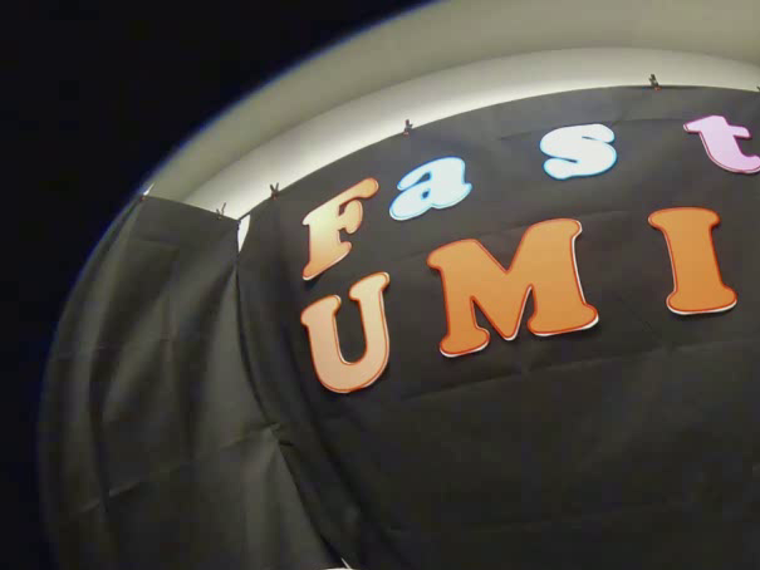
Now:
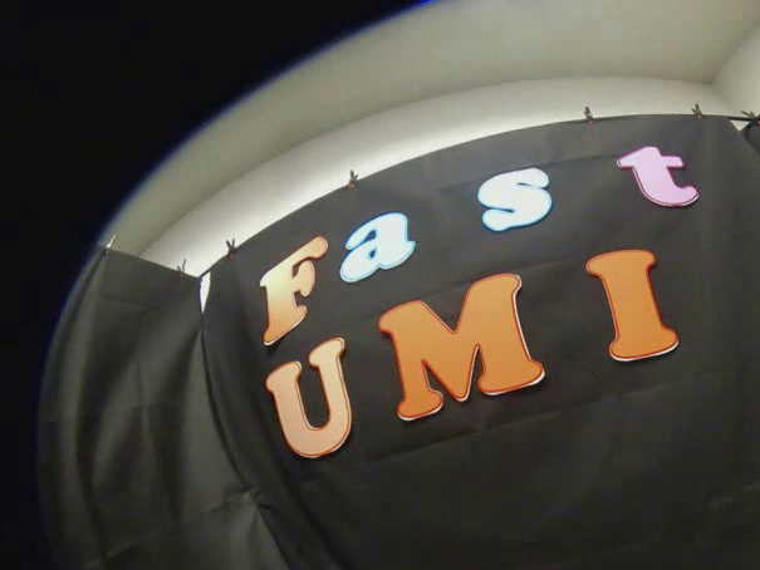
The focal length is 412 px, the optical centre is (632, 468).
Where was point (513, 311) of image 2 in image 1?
[570, 255]
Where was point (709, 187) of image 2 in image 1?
out of view
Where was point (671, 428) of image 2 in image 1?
[723, 388]
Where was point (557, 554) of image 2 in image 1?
[591, 507]
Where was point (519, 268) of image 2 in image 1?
[579, 214]
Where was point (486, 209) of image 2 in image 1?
[548, 157]
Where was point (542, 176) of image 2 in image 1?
[607, 132]
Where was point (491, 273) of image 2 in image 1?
[551, 217]
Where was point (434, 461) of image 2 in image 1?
[472, 402]
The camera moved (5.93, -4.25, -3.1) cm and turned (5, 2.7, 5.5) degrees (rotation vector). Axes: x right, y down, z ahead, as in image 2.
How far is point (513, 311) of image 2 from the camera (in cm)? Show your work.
Same point in image 1: (570, 255)
Lens distortion: too large to triangulate
Depth by eye ≈ 98.0 cm
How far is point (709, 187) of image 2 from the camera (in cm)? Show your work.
Same point in image 1: out of view, so can't triangulate
Depth by eye ≈ 106.9 cm
